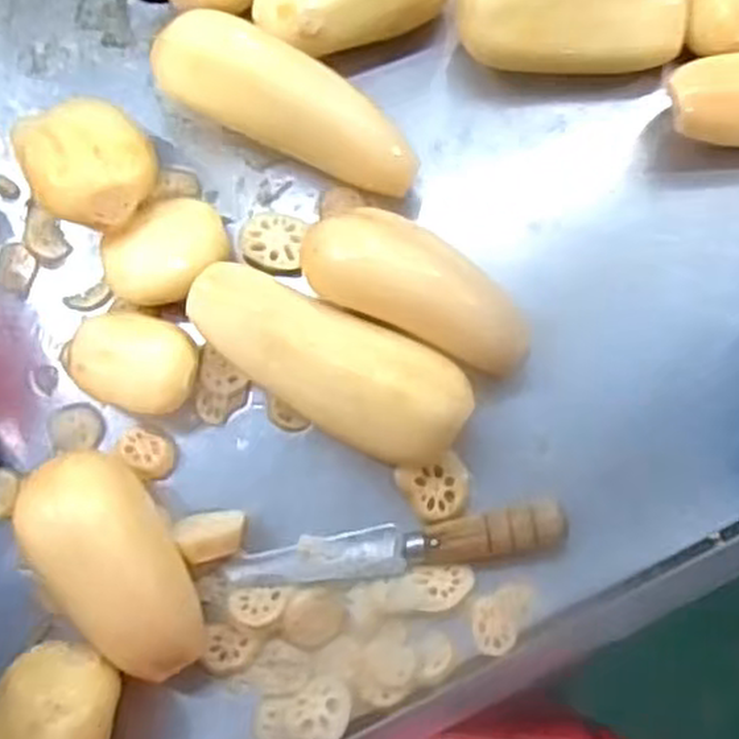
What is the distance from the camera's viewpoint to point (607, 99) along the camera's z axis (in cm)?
59.9

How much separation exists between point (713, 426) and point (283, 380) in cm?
27.1

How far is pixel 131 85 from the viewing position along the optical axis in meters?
0.632

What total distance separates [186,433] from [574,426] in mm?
249

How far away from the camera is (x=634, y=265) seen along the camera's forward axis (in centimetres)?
57.9

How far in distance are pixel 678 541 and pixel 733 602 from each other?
87.6 cm

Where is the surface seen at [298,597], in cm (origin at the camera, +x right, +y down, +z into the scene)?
(-4.1, 13.4, 54.5)

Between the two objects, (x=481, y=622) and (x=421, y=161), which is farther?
(x=421, y=161)

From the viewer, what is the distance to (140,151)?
0.548 m

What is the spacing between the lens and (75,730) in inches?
19.60

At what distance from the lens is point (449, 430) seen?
1.710 ft

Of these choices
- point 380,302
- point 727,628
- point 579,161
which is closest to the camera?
point 380,302

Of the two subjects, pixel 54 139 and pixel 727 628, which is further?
pixel 727 628

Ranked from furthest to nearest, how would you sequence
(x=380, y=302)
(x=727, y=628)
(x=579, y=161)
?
(x=727, y=628) → (x=579, y=161) → (x=380, y=302)

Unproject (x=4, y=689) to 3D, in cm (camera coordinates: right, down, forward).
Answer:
(-19.5, 17.0, 50.6)

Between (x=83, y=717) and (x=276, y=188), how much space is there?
0.340m

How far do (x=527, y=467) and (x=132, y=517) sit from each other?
23.9 centimetres

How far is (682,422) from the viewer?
0.552 metres

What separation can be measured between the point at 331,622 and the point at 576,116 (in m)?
0.372

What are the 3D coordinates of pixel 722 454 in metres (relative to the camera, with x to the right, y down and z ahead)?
(0.222, 0.053, 0.547)

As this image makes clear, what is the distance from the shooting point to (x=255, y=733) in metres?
0.535

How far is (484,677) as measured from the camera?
0.522m
